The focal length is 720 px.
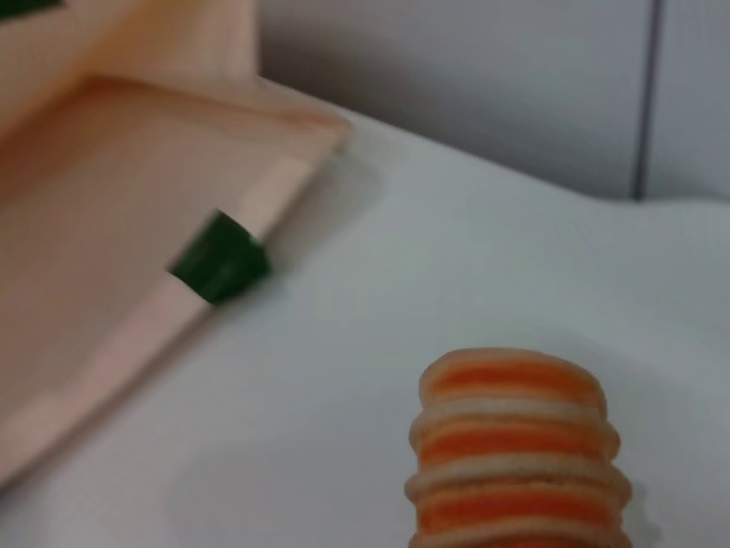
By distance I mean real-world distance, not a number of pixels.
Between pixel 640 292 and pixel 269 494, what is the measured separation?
0.175 m

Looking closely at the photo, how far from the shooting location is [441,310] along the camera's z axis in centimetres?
32.3

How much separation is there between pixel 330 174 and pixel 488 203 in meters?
0.093

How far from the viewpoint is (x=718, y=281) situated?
0.987ft

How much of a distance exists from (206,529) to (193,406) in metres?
0.058

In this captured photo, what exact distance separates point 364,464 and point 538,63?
0.208 m

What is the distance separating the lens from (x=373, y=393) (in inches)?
11.94

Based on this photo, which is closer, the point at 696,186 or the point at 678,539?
the point at 678,539

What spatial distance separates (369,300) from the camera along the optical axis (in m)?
0.336

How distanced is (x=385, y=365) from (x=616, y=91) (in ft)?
0.542

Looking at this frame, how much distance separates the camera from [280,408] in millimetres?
309

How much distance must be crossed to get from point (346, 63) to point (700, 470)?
30.5cm

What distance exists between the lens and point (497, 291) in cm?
32.2

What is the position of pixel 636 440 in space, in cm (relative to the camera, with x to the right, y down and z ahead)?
(10.1, 6.2, 26.6)

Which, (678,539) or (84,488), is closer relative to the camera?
(678,539)

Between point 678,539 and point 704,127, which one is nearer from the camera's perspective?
point 678,539

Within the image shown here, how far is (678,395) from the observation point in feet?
0.898

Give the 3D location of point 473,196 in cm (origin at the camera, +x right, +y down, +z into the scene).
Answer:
(5.5, -3.9, 36.1)

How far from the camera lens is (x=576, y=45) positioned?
12.95 inches

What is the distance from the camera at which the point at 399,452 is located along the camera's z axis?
28.3 centimetres

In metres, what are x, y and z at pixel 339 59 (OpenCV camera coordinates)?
(-0.016, -0.133, 0.448)
